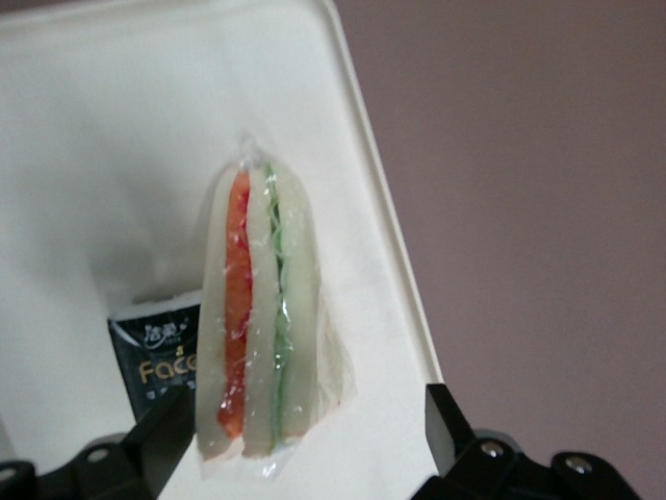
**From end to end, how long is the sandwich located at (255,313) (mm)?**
198 mm.

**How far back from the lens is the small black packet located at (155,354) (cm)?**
20.8 cm.

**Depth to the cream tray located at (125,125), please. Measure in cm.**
22.2 cm.

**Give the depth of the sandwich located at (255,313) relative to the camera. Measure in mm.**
189 mm.

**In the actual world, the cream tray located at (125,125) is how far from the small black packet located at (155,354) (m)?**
0.127 m.

